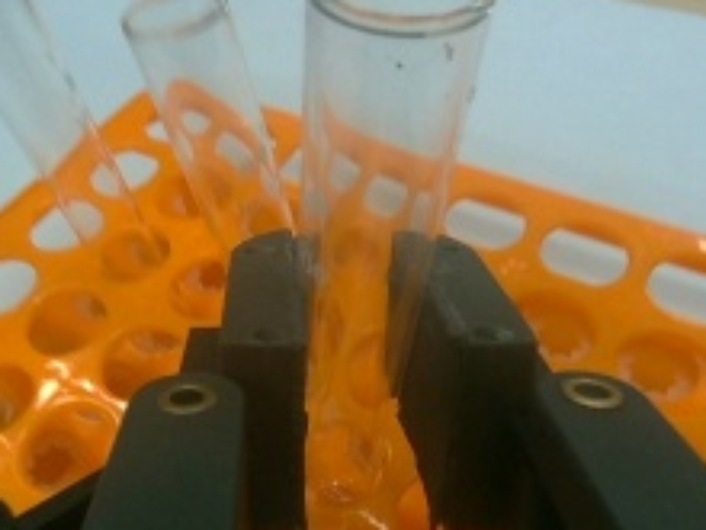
less depth (the surface at (43, 284) vs the surface at (402, 499))	the surface at (402, 499)
est. distance the surface at (43, 284) to the surface at (20, 483)	5 cm
the surface at (20, 483) range from camera	12 cm
the surface at (149, 271) depth (from camera)	16 cm
the surface at (402, 499) to the surface at (531, 126) straight line	18 cm
range delta the surface at (531, 126) minus the surface at (11, 419)	13 cm
the surface at (694, 332) distance from lens	14 cm
Euclidean the surface at (149, 271)–the surface at (11, 419)	4 cm
